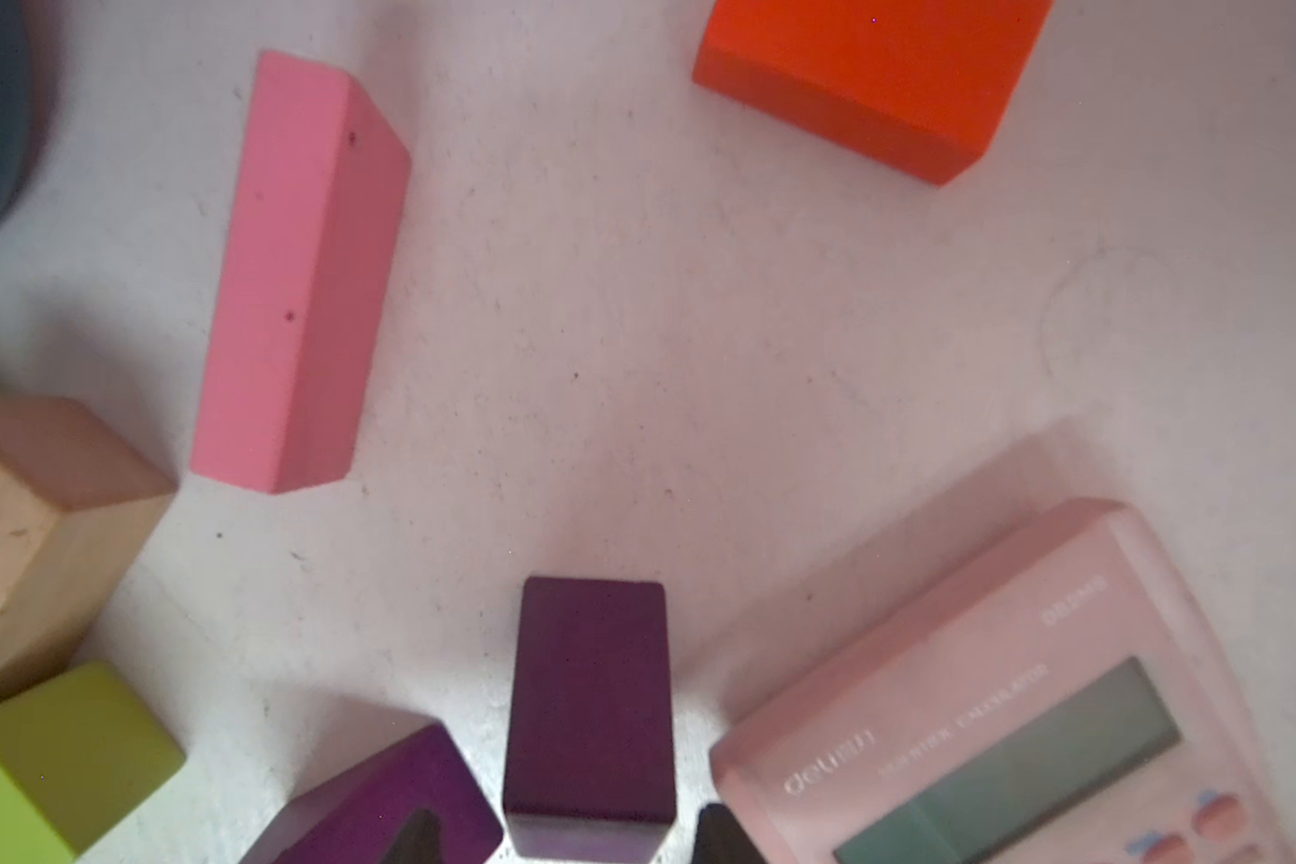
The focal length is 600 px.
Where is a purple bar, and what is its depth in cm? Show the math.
Location: (590, 788)
Edges: (510, 716), (671, 725)
Apparent size = sqrt((671 - 510)^2 + (725 - 716)^2) = 161 px
True size: about 2.9 cm
Depth = focal length * true size / apparent size = 600 * 2.9 / 161 = 10.8 cm
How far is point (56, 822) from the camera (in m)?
0.108
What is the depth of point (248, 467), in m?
0.098
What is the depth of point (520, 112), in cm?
11.5
